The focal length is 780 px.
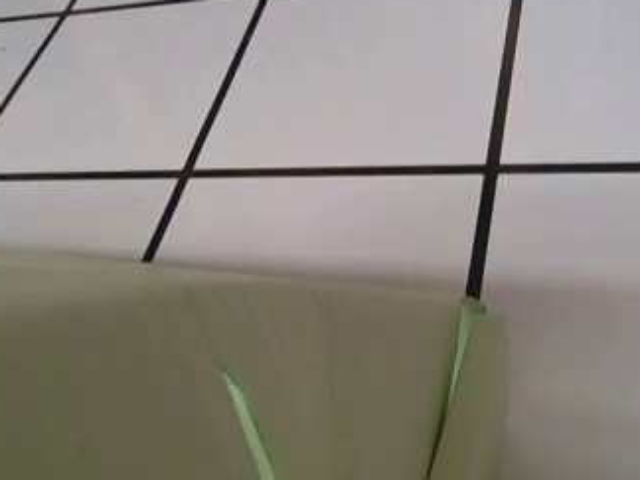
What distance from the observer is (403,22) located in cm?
27.8

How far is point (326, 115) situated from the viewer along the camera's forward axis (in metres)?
0.26

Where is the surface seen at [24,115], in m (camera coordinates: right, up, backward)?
(-0.116, 0.049, -0.308)

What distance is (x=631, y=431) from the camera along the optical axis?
0.17 metres

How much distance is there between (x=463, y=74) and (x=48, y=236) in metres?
0.14

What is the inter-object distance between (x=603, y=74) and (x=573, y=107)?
0.02 meters

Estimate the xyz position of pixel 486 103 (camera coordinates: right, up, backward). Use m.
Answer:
(0.051, 0.042, -0.240)

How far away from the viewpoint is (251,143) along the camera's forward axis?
0.26 meters

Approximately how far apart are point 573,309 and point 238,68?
15.8 centimetres

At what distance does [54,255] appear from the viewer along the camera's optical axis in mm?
246

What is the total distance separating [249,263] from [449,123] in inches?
2.93

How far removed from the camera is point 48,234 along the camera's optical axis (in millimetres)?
258

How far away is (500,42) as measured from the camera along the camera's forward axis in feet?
0.84

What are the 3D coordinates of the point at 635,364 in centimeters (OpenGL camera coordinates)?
(7.1, -2.8, -17.4)

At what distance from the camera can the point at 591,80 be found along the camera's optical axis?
0.770 ft

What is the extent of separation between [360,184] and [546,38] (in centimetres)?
8.0

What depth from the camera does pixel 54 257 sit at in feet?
0.81
